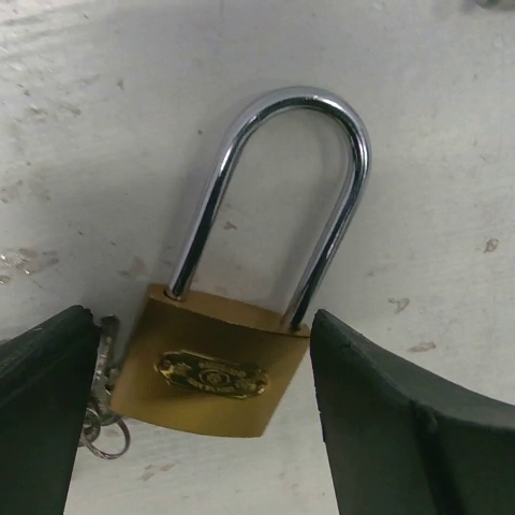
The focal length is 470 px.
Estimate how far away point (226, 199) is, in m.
0.142
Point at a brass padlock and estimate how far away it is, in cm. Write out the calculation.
Position in the image: (216, 349)
Edge pixels: (185, 431), (315, 88)
Span in the image = sqrt((315 - 185)^2 + (431 - 88)^2) = 367 px
Real span: about 11.7 cm
Distance = focal length * real span / span in the image = 470 * 11.7 / 367 = 15.0 cm
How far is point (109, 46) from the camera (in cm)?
12.0
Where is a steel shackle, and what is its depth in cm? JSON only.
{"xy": [289, 99], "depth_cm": 13.1}
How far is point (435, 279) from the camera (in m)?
0.165
